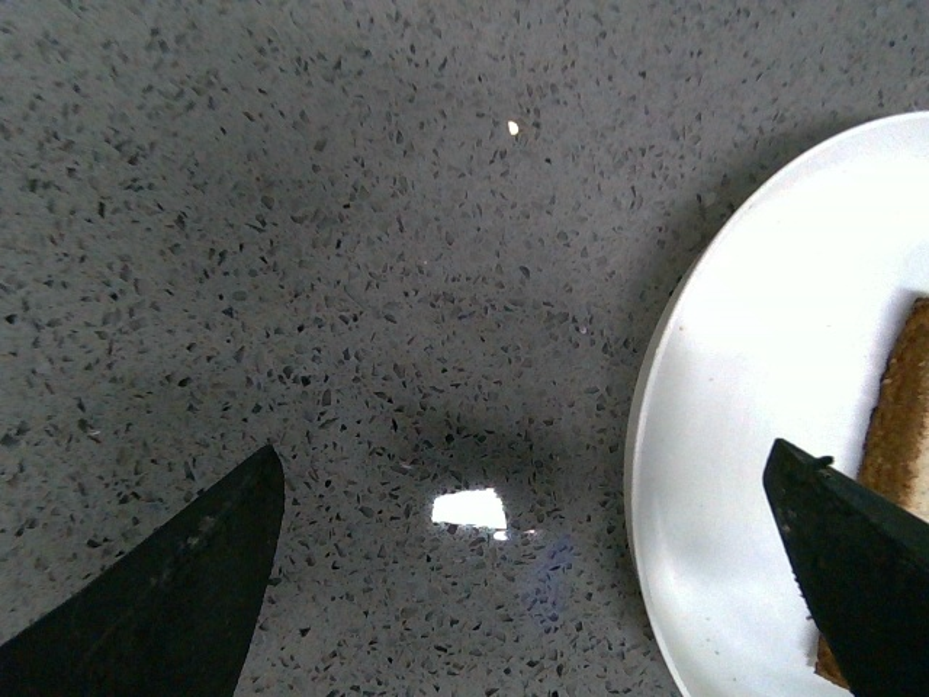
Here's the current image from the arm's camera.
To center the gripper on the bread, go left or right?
Right.

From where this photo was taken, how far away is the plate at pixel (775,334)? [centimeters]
15.4 centimeters.

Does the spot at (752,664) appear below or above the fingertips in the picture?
Below.

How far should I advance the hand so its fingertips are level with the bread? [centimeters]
3.9 centimeters.

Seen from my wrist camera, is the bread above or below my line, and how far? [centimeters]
Down by 3.4 centimeters.

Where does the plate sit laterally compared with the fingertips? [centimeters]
Right by 7.3 centimeters.

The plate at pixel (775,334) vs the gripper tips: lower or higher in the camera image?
Higher.

